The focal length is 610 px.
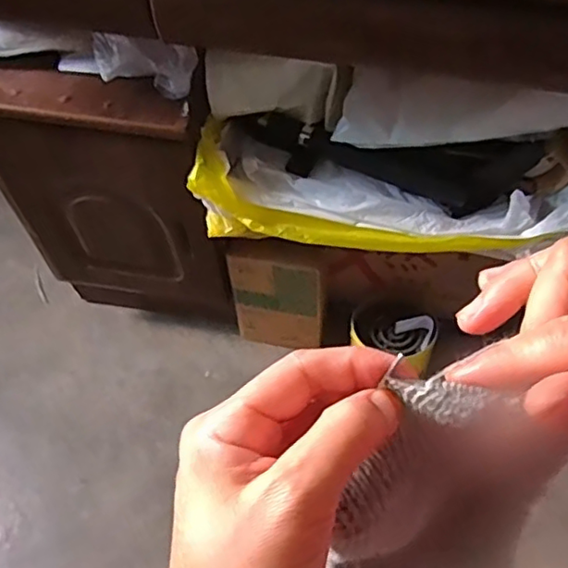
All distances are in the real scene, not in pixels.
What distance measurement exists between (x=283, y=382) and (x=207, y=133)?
59.5 centimetres

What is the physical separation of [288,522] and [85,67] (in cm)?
73.4

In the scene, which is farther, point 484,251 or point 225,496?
point 484,251

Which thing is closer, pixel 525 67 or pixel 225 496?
pixel 225 496

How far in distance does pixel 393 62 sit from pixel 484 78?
0.095 metres

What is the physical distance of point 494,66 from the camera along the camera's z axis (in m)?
0.602

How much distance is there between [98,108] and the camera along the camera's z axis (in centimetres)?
74.5

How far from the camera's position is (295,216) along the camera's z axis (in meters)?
0.762

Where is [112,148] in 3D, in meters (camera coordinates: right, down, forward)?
(-0.201, -0.159, 0.758)

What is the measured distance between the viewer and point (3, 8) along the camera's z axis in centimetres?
67.0

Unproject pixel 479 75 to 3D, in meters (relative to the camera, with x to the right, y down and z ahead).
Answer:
(0.200, -0.211, 0.617)

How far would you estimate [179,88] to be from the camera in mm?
728

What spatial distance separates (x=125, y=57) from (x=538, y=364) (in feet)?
2.170

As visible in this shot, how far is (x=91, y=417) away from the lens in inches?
39.36

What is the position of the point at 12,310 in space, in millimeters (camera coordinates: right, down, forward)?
(-491, 52, 1159)

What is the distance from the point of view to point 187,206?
2.668ft

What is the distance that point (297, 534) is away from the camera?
0.592 feet

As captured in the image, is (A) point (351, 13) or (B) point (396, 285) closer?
(A) point (351, 13)

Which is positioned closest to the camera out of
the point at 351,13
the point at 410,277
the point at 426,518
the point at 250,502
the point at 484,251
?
the point at 250,502

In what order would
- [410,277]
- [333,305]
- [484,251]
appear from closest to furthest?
[484,251] → [410,277] → [333,305]

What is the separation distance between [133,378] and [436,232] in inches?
22.88

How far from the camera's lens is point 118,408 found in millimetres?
1005

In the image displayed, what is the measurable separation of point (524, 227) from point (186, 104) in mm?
424
